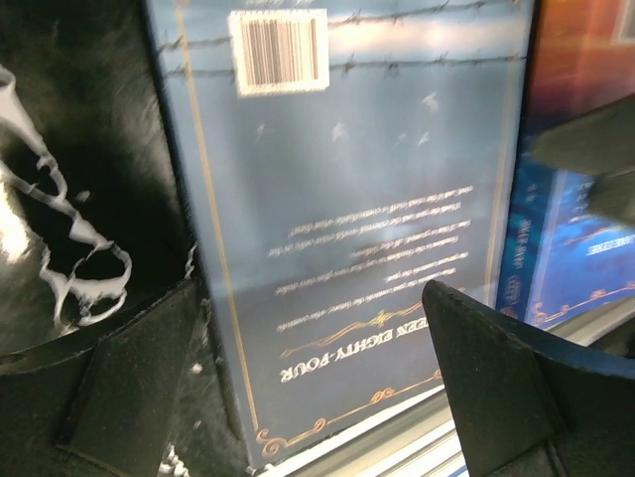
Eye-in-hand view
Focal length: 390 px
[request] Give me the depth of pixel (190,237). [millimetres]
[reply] Its depth is about 145 millimetres.
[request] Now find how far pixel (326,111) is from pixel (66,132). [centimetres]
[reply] About 8.3 centimetres.
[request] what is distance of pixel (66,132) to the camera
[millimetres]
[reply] Its depth is about 118 millimetres.
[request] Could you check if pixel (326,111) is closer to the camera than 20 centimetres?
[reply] Yes.
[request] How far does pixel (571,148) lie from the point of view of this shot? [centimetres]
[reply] Pixel (571,148) sits about 18.6 centimetres away.
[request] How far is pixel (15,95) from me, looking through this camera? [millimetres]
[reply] Estimated at 109 millimetres.
